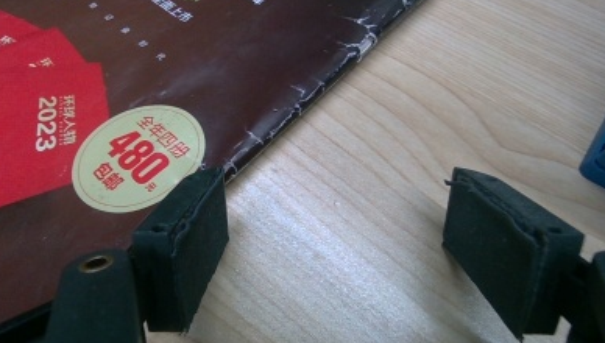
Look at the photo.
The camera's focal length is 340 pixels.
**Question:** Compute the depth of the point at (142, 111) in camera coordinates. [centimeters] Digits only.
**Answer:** 12

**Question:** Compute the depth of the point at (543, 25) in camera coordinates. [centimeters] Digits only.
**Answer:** 15

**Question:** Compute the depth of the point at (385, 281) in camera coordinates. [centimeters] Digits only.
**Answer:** 10

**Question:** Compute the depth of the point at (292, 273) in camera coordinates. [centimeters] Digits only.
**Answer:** 10

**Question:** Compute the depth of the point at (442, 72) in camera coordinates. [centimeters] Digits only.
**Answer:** 14

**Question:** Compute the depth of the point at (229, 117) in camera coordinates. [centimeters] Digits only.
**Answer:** 12

